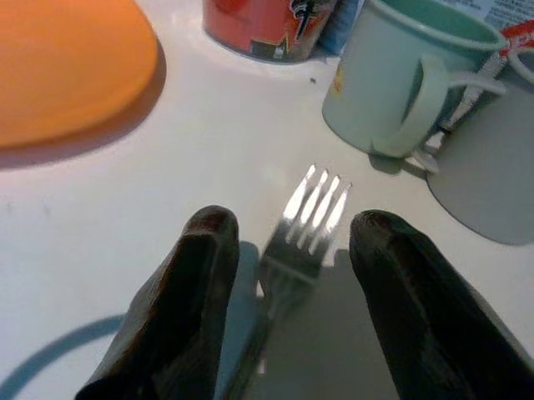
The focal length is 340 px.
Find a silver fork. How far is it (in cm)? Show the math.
Location: (295, 252)
Edge pixels: (259, 278), (304, 296)
Size in the image = √((304 - 259)² + (296 - 278)²) = 48 px
Real size ≈ 2.0 cm
Depth = focal length · real size / size in the image = 340 · 2.0 / 48 = 14.2 cm
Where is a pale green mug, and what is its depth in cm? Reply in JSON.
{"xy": [412, 50], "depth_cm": 17.0}
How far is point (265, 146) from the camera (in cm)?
20.2
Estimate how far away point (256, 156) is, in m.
0.193
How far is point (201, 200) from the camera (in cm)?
16.0
